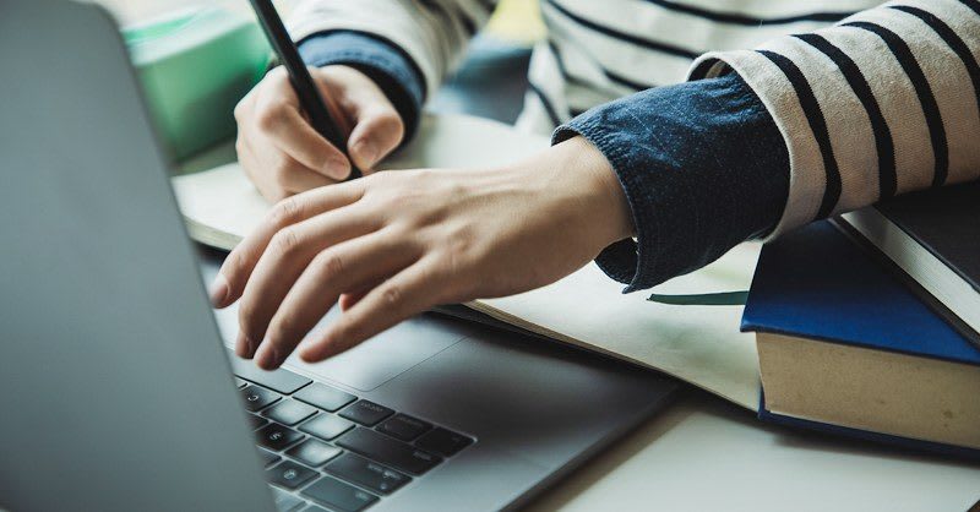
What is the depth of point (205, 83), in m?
0.646
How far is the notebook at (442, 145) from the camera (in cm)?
43.8
